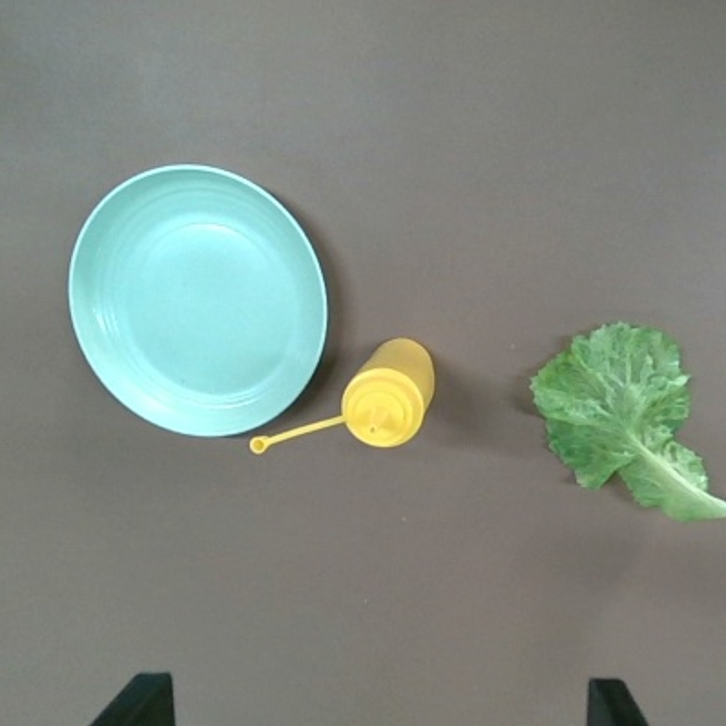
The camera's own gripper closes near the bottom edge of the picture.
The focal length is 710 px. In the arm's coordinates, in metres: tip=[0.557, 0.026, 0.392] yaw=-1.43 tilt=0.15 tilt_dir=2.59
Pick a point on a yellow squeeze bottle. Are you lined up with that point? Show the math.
Yellow squeeze bottle: pixel (385, 402)
Spot straight below the gripper: (463, 396)
Error right in the picture ≈ -0.037 m
Error up in the picture ≈ 0.022 m
Picture right, in the arm's axes = (cos(yaw), sin(yaw)) = (cos(-1.43), sin(-1.43)) = (0.140, -0.990)
Picture up, in the arm's axes = (-sin(yaw), cos(yaw)) = (0.990, 0.140)
Move = error right × picture right + error up × picture up = -0.037 × (0.140, -0.990) + 0.022 × (0.990, 0.140) = (0.017, 0.040) m
Goal = tip + move = (0.557, 0.026) + (0.017, 0.040) = (0.574, 0.066) m
Distance to move = √(0.017² + 0.040²) = 0.043 m
Lined up (within 0.02 m)? 0.043 ≥ 0.02, so no
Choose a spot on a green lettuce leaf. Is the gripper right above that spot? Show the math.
Green lettuce leaf: pixel (613, 402)
Spot straight below the gripper: (463, 396)
Error right in the picture ≈ 0.111 m
Error up in the picture ≈ -0.001 m
Picture right, in the arm's axes = (cos(yaw), sin(yaw)) = (cos(-1.43), sin(-1.43)) = (0.140, -0.990)
Picture up, in the arm's axes = (-sin(yaw), cos(yaw)) = (0.990, 0.140)
Move = error right × picture right + error up × picture up = 0.111 × (0.140, -0.990) + (-0.001) × (0.990, 0.140) = (0.015, -0.110) m
Goal = tip + move = (0.557, 0.026) + (0.015, -0.110) = (0.572, -0.084) m
Distance to move = √(0.015² + (-0.110)²) = 0.111 m
Lined up (within 0.02 m)? 0.111 ≥ 0.02, so no
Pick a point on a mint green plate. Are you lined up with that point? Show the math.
Mint green plate: pixel (196, 280)
Spot straight below the gripper: (463, 396)
Error right in the picture ≈ -0.203 m
Error up in the picture ≈ 0.090 m
Picture right, in the arm's axes = (cos(yaw), sin(yaw)) = (cos(-1.43), sin(-1.43)) = (0.140, -0.990)
Picture up, in the arm's axes = (-sin(yaw), cos(yaw)) = (0.990, 0.140)
Move = error right × picture right + error up × picture up = -0.203 × (0.140, -0.990) + 0.090 × (0.990, 0.140) = (0.061, 0.214) m
Goal = tip + move = (0.557, 0.026) + (0.061, 0.214) = (0.618, 0.240) m
Distance to move = √(0.061² + 0.214²) = 0.223 m
Lined up (within 0.02 m)? 0.223 ≥ 0.02, so no
